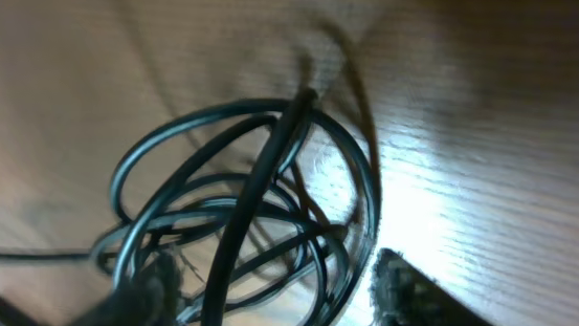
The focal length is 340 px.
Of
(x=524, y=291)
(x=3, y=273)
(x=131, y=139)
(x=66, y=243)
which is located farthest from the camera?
(x=3, y=273)

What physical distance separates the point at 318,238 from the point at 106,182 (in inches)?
5.97

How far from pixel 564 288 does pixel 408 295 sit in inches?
3.42

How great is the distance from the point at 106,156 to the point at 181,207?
68 millimetres

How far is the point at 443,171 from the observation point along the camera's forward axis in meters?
0.13

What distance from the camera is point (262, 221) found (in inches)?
6.81

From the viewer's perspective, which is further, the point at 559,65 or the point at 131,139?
the point at 131,139

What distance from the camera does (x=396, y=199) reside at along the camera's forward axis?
0.455ft

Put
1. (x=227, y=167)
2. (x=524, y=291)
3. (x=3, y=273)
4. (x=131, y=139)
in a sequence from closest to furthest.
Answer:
(x=524, y=291) < (x=227, y=167) < (x=131, y=139) < (x=3, y=273)

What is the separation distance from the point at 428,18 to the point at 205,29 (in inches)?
3.56

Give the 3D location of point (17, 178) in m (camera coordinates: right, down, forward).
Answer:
(-0.233, 0.014, 0.275)

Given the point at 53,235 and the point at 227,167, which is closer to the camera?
the point at 227,167

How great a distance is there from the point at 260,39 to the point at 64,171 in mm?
191

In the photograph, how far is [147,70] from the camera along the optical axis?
17.0 centimetres

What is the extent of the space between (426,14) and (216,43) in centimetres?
8.5

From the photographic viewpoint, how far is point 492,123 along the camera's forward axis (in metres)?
0.12

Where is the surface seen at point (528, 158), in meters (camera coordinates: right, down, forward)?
(0.077, -0.001, 0.114)

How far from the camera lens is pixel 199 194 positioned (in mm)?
180

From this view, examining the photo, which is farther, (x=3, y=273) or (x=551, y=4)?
(x=3, y=273)

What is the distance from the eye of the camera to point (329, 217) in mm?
155

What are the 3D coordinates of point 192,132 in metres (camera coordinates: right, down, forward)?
(-0.050, -0.016, 0.172)

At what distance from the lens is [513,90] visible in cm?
10.9

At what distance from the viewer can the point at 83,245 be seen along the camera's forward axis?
10.40 inches
